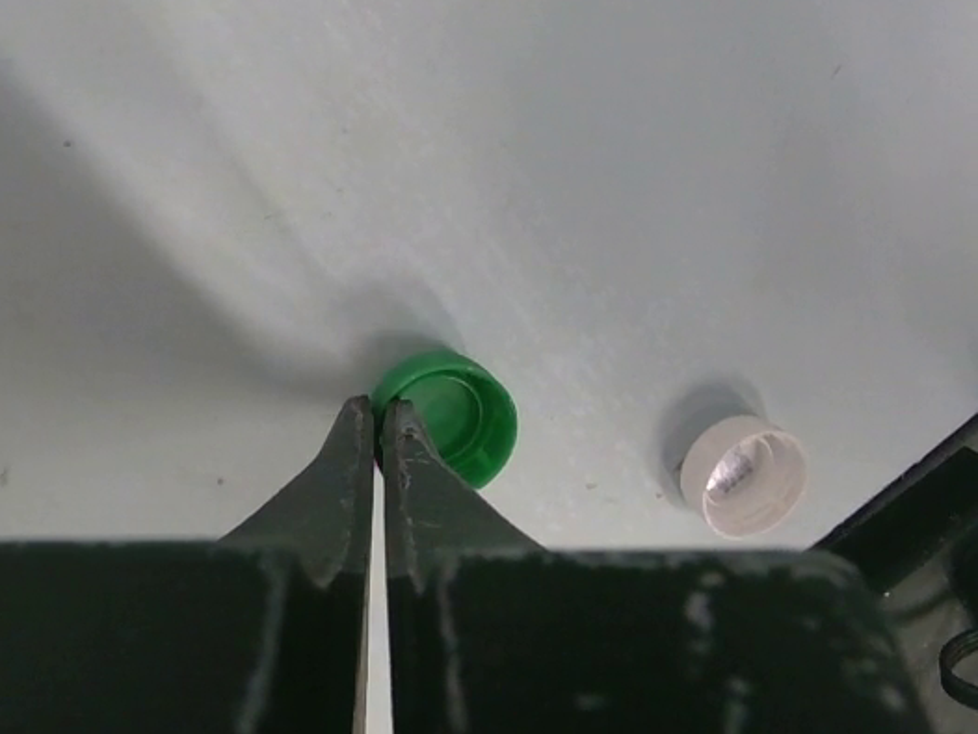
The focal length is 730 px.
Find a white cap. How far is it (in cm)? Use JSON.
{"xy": [744, 472], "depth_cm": 19.0}
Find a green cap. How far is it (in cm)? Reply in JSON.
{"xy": [467, 409], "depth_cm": 15.9}
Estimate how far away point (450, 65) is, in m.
0.139
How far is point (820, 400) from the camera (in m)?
0.191
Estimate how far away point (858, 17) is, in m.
0.157
